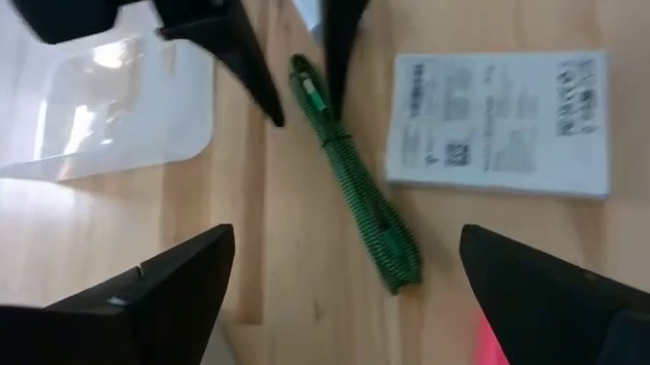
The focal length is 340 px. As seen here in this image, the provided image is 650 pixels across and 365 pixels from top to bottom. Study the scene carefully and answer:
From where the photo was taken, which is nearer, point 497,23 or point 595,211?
point 595,211

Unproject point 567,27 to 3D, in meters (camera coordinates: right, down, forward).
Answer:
(0.151, -0.097, 0.208)

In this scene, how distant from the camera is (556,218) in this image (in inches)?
7.48

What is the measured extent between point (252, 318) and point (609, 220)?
8.71 inches

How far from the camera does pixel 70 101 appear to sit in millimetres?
306

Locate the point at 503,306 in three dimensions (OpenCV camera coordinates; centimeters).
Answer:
(4.6, 3.2, 8.5)

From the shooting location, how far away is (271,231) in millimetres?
233

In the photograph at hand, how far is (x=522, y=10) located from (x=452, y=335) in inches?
8.23

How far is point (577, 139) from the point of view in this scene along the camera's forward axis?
0.181 meters

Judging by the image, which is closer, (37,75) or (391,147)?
(391,147)

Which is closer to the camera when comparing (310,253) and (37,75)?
(310,253)

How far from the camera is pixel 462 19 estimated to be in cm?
22.7

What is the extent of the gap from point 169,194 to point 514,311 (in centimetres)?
24.6

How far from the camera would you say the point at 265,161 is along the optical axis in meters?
0.244

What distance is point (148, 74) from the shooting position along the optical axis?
28.9 centimetres

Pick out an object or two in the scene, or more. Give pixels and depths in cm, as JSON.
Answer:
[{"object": "flat white printed packet", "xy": [499, 119], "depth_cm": 19.4}, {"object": "green braided stick", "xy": [356, 197], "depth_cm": 20.7}]

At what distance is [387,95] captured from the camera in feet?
0.756

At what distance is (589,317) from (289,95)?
222 mm
